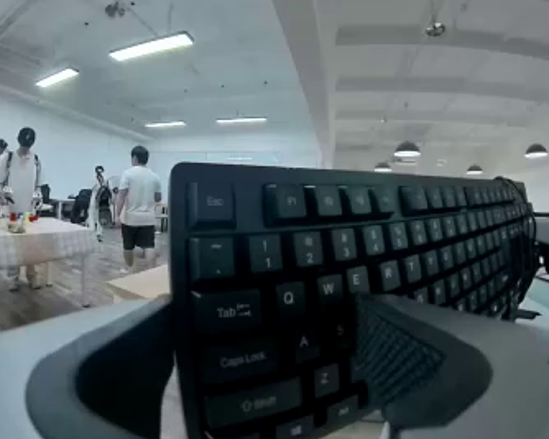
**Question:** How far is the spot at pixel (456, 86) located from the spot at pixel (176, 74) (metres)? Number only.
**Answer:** 5.85

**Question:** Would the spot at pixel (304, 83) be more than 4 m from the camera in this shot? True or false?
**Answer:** False

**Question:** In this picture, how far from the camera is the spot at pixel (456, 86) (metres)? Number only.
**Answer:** 3.93

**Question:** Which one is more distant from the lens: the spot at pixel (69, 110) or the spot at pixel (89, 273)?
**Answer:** spot at pixel (69, 110)

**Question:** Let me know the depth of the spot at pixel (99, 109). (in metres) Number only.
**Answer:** 4.74

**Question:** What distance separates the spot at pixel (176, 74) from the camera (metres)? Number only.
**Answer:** 4.36

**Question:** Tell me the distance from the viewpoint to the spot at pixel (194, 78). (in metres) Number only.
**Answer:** 4.57

